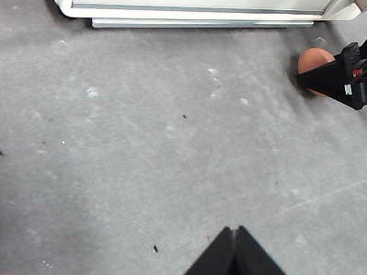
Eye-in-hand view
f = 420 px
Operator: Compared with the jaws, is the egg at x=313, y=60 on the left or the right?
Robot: right
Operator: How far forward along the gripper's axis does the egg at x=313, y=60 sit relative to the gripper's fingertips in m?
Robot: approx. 0.352 meters
